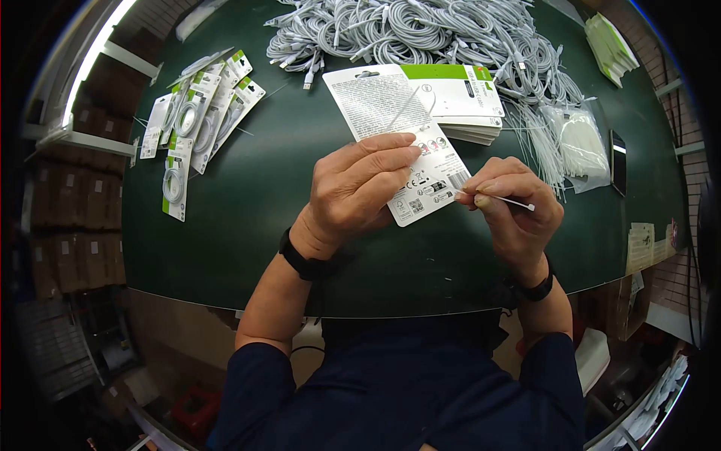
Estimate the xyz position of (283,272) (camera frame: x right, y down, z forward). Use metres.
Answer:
(-0.095, 0.045, 0.277)

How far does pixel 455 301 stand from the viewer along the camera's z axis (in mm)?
336

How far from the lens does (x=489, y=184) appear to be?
0.511ft

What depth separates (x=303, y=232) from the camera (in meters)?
0.256

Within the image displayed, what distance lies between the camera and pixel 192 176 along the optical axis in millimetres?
380

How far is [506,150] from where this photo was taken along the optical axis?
32.1 cm

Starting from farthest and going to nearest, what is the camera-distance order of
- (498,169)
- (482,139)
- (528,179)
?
(482,139) → (498,169) → (528,179)

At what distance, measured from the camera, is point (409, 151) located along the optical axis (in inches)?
7.96

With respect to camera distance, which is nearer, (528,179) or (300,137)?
(528,179)

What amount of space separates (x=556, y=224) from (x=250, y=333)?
39.5cm

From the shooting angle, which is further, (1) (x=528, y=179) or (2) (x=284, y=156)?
(2) (x=284, y=156)

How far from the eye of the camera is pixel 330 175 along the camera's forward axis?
0.629ft

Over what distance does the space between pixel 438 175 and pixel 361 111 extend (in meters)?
0.099

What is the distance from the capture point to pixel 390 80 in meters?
0.217

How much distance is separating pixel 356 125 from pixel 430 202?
4.00 inches

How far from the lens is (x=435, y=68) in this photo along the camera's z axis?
0.272 metres

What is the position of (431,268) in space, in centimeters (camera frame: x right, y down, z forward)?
(11.1, 4.9, 34.5)

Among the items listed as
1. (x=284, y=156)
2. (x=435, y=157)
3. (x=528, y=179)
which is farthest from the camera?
(x=284, y=156)

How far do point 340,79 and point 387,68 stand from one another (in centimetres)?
6.4

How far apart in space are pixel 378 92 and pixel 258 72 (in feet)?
1.108

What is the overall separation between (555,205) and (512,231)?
47 mm

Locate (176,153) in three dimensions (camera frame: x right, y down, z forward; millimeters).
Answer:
(-389, -177, 356)
